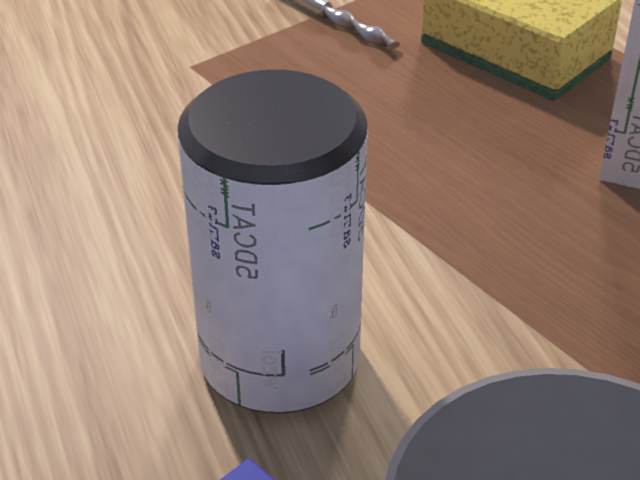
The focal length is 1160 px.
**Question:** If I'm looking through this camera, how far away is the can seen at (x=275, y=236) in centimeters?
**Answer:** 39.3 cm

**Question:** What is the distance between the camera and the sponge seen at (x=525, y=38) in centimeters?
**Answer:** 61.4 cm

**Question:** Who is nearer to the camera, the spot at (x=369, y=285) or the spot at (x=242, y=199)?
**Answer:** the spot at (x=242, y=199)

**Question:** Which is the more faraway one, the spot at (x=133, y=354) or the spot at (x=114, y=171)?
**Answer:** the spot at (x=114, y=171)

